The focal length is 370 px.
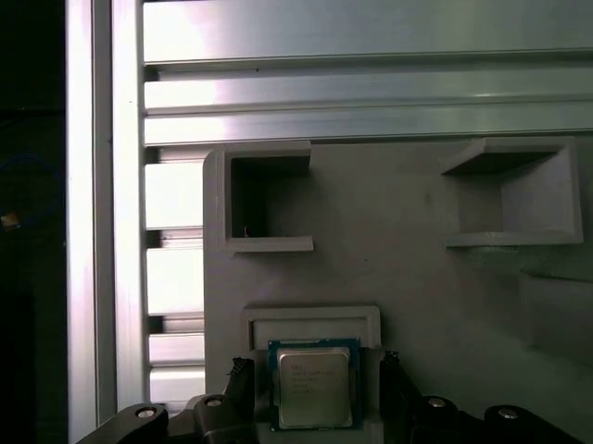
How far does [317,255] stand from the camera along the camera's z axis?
0.165m

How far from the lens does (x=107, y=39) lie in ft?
0.583

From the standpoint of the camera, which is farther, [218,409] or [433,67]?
[433,67]

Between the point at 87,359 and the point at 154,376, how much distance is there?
0.104ft

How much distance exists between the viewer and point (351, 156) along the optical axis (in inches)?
6.61

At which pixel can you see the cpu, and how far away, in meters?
(314,383), 0.147 meters

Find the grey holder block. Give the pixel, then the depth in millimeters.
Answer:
[417, 278], 164 millimeters

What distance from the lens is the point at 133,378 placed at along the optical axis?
169mm

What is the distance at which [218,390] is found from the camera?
0.529 ft

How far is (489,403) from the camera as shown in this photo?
0.531 ft

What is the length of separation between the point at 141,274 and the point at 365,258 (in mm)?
104

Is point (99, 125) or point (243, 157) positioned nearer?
point (243, 157)

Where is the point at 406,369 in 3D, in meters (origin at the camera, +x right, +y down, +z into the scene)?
(0.049, 0.064, 0.163)

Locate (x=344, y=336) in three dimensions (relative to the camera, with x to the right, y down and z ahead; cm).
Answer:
(2.0, 4.6, 15.2)

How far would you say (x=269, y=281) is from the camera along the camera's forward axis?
0.537 ft

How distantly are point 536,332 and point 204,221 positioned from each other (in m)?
0.154

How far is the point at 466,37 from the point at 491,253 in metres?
0.105

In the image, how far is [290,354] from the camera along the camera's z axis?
148mm

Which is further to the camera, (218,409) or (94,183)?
(94,183)
